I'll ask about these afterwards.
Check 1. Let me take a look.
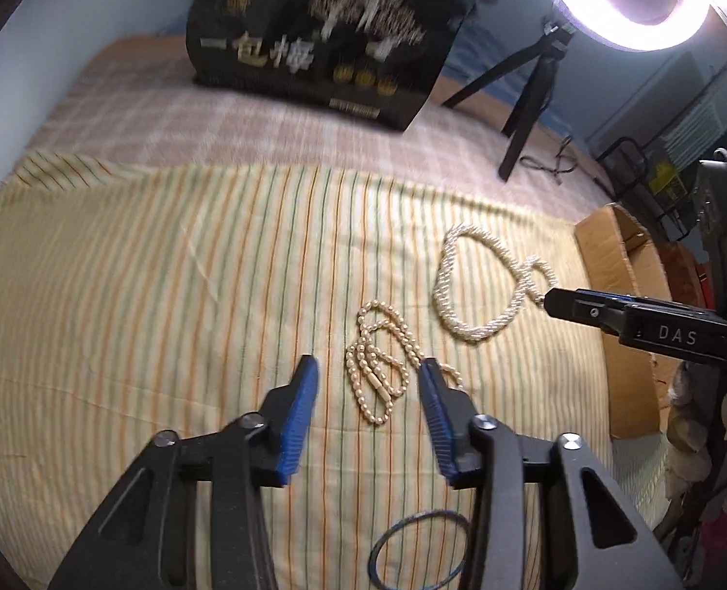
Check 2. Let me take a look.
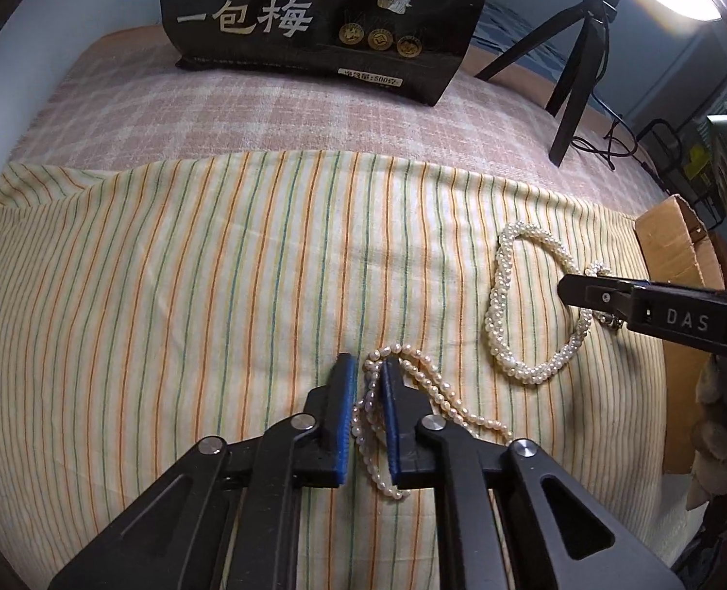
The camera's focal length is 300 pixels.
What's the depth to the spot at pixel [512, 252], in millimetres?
About 154 millimetres
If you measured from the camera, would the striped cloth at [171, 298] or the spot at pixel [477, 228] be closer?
The striped cloth at [171, 298]
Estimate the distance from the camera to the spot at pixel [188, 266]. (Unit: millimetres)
About 114 millimetres
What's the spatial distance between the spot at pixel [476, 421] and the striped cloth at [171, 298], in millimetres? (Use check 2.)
About 143 millimetres
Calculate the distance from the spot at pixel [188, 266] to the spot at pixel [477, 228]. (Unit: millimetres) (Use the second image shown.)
About 146 millimetres
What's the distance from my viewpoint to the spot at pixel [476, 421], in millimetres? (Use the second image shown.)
About 119 millimetres
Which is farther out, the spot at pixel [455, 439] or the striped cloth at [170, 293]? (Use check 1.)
The striped cloth at [170, 293]
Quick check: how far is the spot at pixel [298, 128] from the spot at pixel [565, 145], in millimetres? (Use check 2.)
About 235 millimetres
